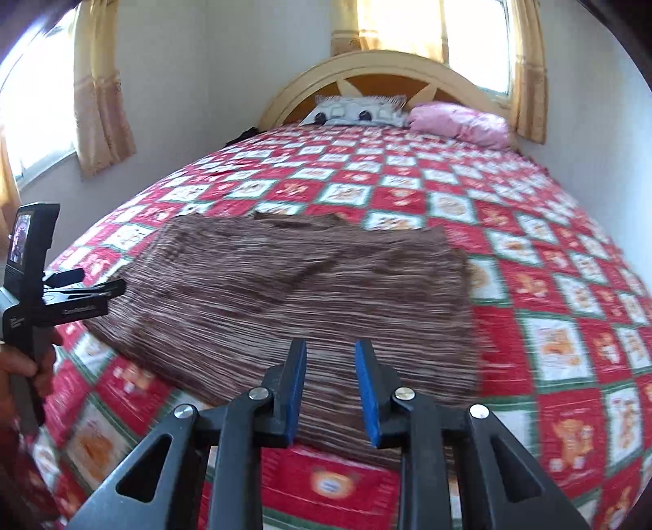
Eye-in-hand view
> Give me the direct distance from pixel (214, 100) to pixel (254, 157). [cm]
The distance separating pixel (214, 100) and pixel (254, 157) is roughly 154.7 cm.
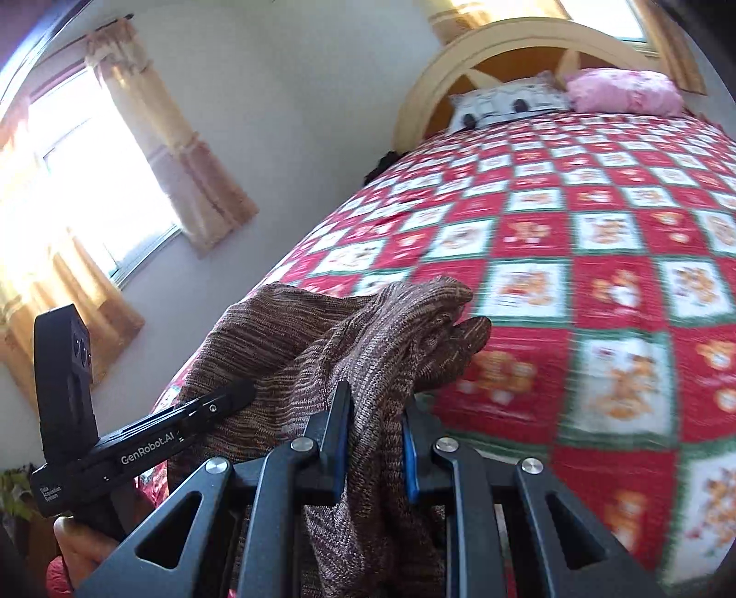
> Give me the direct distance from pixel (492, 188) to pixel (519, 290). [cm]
The distance separating pixel (492, 188) and pixel (519, 290) is roughly 27.5 cm.
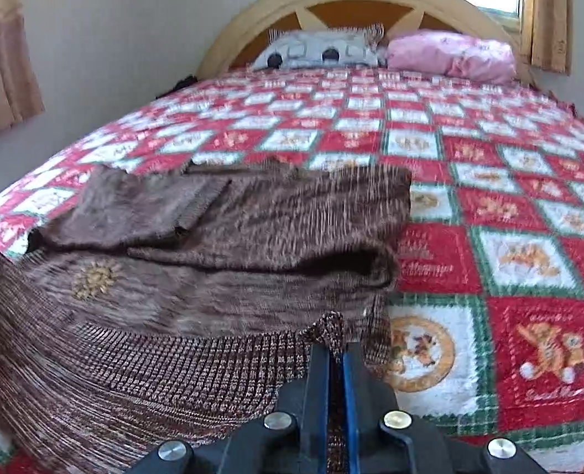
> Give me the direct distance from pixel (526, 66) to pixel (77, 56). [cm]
The distance separating pixel (526, 66) and pixel (77, 56) is roughly 233.8 cm.
